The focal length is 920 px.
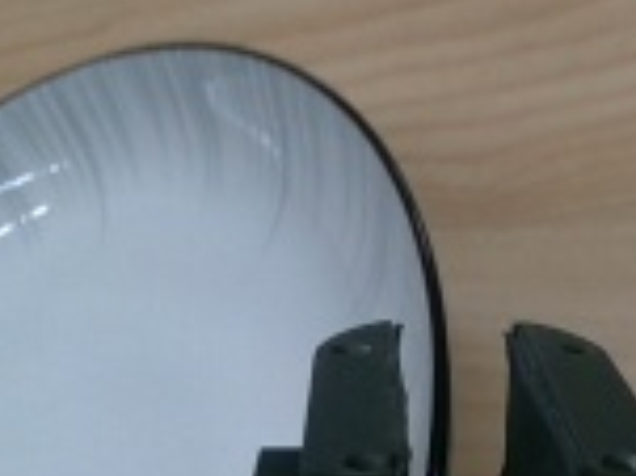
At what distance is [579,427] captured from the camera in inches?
3.20

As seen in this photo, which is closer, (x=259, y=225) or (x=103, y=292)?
(x=259, y=225)

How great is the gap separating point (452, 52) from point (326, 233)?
0.094m

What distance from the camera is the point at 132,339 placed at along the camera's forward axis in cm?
18.4

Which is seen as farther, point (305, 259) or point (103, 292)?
point (103, 292)

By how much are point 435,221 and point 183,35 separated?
112 millimetres

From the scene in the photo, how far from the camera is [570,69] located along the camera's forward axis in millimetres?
208

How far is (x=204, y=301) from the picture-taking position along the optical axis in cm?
17.6

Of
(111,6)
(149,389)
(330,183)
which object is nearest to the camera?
(330,183)

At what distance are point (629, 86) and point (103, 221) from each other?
0.115 meters

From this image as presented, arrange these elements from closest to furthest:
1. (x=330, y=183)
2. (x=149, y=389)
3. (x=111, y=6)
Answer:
(x=330, y=183), (x=149, y=389), (x=111, y=6)

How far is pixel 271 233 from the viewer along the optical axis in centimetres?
16.6

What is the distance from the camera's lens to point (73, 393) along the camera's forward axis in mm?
188

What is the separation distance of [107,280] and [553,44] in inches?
4.47

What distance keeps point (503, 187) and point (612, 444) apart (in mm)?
124

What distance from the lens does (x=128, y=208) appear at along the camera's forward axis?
18.9 cm

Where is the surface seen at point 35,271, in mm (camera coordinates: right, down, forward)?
(-60, 8, 200)

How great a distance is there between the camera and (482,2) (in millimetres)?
232

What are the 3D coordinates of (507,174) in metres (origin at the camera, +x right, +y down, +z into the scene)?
(0.041, -0.013, 0.199)

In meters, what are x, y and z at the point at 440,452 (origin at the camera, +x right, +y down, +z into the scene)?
(0.013, 0.023, 0.094)

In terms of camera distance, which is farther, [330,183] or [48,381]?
[48,381]

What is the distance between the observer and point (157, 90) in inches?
7.19

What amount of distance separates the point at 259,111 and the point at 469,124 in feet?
0.206
